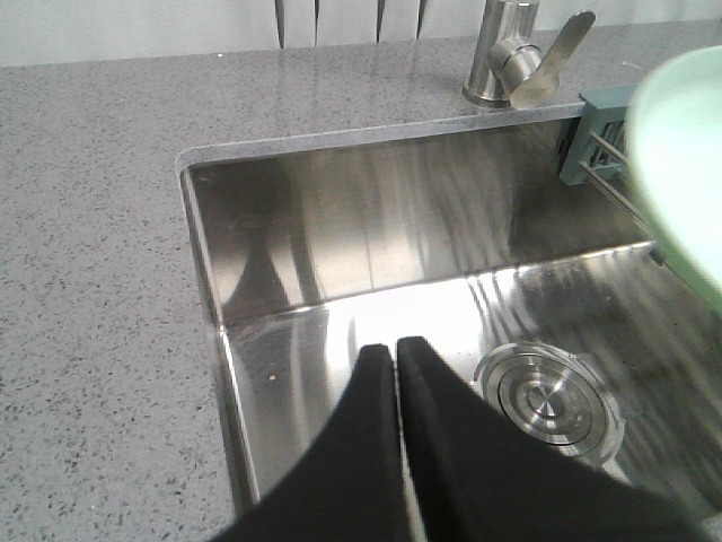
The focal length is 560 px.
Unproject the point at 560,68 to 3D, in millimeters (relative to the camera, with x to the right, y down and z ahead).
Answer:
(158, -133, 421)

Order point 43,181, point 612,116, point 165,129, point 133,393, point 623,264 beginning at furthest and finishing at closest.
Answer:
point 623,264 > point 612,116 > point 165,129 > point 43,181 > point 133,393

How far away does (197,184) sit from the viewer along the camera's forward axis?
422 mm

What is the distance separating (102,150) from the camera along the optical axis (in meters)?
0.399

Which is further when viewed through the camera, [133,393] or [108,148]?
[108,148]

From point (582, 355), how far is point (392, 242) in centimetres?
21.1

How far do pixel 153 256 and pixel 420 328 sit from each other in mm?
293

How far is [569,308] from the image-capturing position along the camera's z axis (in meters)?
0.575

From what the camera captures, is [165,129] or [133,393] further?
[165,129]

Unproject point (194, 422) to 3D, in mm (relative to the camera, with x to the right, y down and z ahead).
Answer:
(-70, 80, 251)

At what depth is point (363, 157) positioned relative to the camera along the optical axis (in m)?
0.458

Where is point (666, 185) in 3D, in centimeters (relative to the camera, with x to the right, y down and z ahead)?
(13.6, -2.6, 24.1)

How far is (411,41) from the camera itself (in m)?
0.579

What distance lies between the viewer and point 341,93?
48.8 centimetres

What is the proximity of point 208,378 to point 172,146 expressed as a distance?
206mm

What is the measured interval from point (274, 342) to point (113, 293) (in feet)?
0.734

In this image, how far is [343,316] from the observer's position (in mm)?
537

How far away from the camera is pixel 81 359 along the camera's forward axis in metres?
0.270

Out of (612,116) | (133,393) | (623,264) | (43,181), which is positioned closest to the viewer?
(133,393)

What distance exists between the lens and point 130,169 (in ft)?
1.259

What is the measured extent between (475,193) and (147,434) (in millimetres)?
374

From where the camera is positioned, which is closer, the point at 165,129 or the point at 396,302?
the point at 165,129

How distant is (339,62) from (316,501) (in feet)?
1.677
